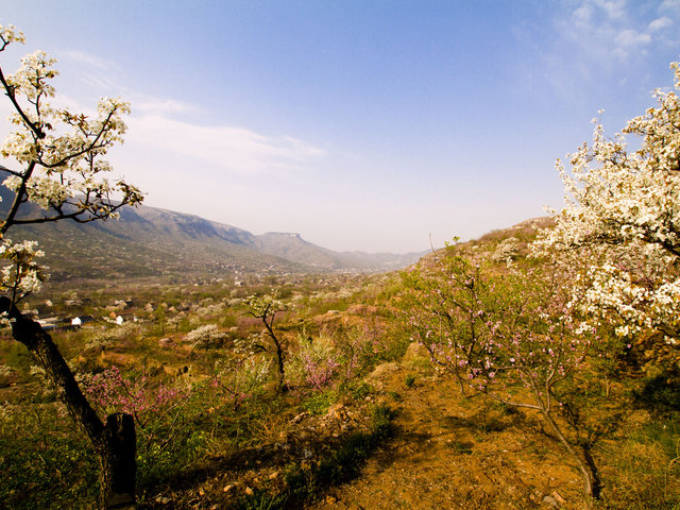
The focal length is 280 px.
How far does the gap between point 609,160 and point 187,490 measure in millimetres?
10463

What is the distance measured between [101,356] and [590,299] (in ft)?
55.3

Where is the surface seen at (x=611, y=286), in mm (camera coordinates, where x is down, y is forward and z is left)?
(490, 4207, -4213)

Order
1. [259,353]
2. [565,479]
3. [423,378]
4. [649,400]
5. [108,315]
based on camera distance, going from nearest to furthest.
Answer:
1. [565,479]
2. [649,400]
3. [423,378]
4. [259,353]
5. [108,315]

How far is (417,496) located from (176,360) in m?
11.8

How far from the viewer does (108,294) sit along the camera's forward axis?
44247 millimetres

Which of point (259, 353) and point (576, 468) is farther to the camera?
point (259, 353)

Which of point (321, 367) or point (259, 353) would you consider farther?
point (259, 353)

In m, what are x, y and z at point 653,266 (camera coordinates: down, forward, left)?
(0.24, 5.70, -6.64)

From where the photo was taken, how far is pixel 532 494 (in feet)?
12.2

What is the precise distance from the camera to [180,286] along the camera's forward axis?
6013 centimetres

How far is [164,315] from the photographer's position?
28.7m

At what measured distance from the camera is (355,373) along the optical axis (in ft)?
28.9

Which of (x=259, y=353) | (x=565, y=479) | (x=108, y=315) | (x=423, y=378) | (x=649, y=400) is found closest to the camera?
(x=565, y=479)

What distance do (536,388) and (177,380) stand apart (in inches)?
387

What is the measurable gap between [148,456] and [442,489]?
484 centimetres

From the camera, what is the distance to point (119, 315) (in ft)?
98.1

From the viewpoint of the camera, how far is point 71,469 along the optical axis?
4680mm

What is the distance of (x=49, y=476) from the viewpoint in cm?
451

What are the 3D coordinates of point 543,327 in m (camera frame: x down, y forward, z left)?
(1.74, 6.53, -4.86)

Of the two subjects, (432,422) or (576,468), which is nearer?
(576,468)

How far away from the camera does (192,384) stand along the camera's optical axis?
803 cm

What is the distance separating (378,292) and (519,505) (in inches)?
703
